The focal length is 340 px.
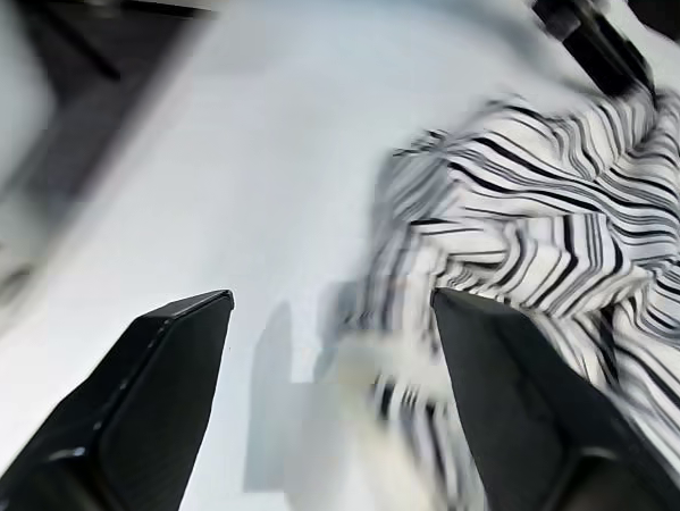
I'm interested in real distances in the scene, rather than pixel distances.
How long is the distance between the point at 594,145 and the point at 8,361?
359 mm

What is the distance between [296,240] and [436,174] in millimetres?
92

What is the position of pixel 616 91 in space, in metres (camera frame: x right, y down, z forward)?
(0.214, -0.126, 0.273)

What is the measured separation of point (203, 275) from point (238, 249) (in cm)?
2.4

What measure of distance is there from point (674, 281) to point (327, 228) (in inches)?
7.48

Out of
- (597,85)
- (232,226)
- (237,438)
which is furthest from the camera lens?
(597,85)

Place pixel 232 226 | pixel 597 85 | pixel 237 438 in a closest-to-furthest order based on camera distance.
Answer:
pixel 237 438 < pixel 232 226 < pixel 597 85

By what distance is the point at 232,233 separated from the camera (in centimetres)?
20.0

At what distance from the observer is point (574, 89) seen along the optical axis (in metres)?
0.276

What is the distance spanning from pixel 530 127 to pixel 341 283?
0.533ft

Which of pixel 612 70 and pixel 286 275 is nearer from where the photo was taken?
pixel 286 275

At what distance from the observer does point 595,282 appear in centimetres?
17.0

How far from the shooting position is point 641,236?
0.645ft

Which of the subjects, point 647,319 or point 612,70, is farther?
point 612,70

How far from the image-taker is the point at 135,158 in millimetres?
228

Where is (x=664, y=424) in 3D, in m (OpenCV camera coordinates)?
(0.138, 0.072, 0.141)

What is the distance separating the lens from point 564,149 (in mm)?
229

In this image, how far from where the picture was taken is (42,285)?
18.0 centimetres

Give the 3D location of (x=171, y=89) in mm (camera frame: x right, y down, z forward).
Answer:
(-126, -124, 265)

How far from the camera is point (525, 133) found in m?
0.224

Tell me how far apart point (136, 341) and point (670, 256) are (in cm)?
25.4

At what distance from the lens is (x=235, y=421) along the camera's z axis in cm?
15.0
